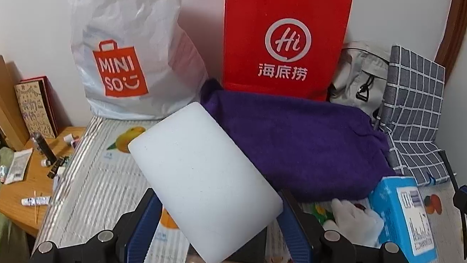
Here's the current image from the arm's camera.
How much jaw opening does the white foam block at (220, 201) require? Report lengths in centimeters.
=> 4.7 cm
Depth reading at the red paper bag at (284, 24)? Report lengths in centimeters.
=> 32.9 cm
If you measured straight from the white foam block at (220, 201) to the red paper bag at (284, 24) with a ruler, what would you get? Report lengths in centimeters.
=> 33.9 cm
